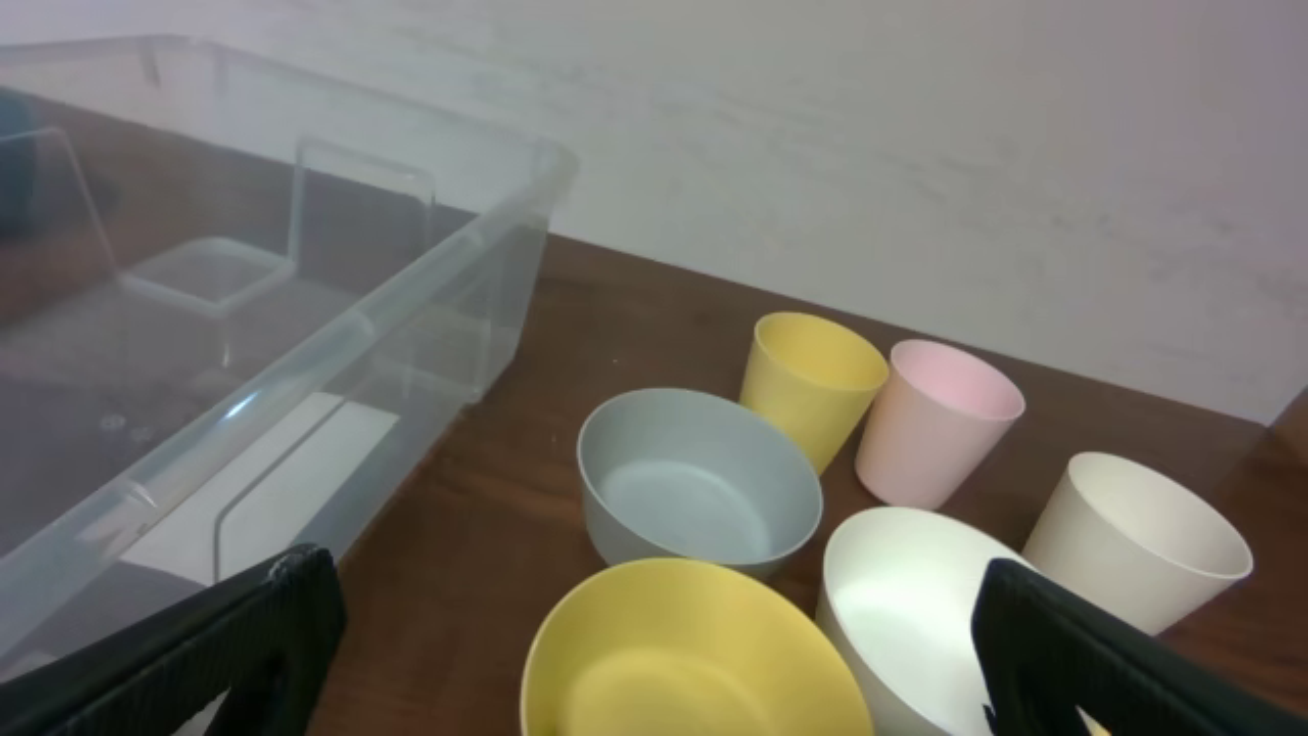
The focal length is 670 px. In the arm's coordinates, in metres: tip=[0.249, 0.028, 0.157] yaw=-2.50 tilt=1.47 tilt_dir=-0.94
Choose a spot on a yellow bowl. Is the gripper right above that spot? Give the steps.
Yellow bowl: pixel (695, 655)
Spot straight below the gripper: below the picture
Offset right in the picture ≈ 0.046 m
Offset up in the picture ≈ 0.110 m
Picture right, in the arm's axes = (cos(yaw), sin(yaw)) = (cos(-2.50), sin(-2.50)) = (-0.801, -0.598)
Picture up, in the arm's axes = (-sin(yaw), cos(yaw)) = (0.598, -0.801)
Move = offset right * picture right + offset up * picture up = 0.046 * (-0.801, -0.598) + 0.110 * (0.598, -0.801) = (0.029, -0.116) m
New position = tip + move = (0.249, 0.028) + (0.029, -0.116) = (0.278, -0.088) m
Distance to move = sqrt(0.029^2 + (-0.116)^2) = 0.120 m
Lined up (within 0.02 m)? 0.120 >= 0.02, so no
